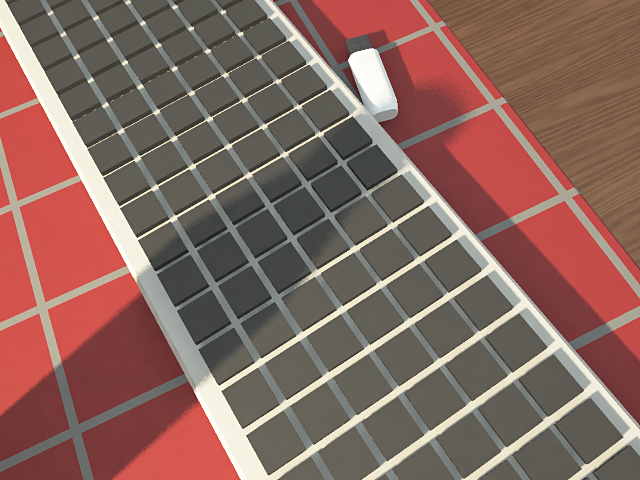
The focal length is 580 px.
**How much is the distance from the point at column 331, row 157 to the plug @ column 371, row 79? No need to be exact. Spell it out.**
five centimetres

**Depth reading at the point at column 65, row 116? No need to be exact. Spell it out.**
twenty-eight centimetres

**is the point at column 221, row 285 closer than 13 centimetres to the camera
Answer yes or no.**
no

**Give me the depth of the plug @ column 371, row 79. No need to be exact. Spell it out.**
twenty-eight centimetres

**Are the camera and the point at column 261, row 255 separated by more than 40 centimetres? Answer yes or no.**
no

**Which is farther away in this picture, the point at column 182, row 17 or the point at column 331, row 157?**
the point at column 182, row 17

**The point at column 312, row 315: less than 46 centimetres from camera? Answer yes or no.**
yes

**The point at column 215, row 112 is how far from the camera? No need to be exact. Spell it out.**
twenty-seven centimetres

